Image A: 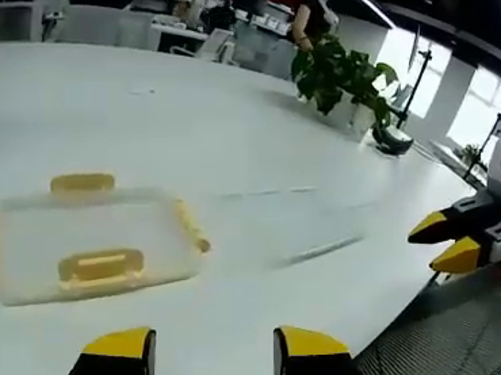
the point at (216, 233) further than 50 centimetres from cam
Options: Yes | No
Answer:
No
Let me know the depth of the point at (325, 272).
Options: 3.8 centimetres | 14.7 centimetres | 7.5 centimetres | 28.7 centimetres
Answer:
28.7 centimetres
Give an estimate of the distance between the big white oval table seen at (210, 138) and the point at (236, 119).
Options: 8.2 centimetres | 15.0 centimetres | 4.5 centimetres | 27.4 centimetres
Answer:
15.0 centimetres
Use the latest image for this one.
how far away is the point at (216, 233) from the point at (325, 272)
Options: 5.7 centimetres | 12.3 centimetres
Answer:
12.3 centimetres
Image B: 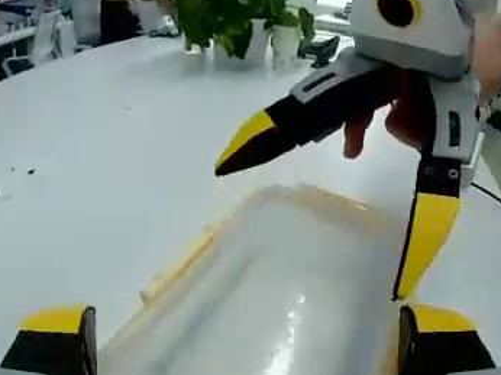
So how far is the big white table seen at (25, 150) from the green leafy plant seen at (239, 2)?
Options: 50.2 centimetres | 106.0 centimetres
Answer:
50.2 centimetres
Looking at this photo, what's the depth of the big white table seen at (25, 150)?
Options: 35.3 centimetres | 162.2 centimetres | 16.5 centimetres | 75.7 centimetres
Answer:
35.3 centimetres
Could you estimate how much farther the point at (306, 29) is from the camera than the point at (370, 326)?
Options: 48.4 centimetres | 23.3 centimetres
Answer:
48.4 centimetres
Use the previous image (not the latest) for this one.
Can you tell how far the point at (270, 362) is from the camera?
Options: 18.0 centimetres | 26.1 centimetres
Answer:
18.0 centimetres
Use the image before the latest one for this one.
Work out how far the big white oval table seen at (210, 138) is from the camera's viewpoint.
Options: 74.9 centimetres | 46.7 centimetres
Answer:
46.7 centimetres
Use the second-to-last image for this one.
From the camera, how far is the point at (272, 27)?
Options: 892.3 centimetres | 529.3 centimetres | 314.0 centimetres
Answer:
529.3 centimetres
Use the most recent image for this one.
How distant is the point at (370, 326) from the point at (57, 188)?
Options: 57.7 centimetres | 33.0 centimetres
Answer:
33.0 centimetres
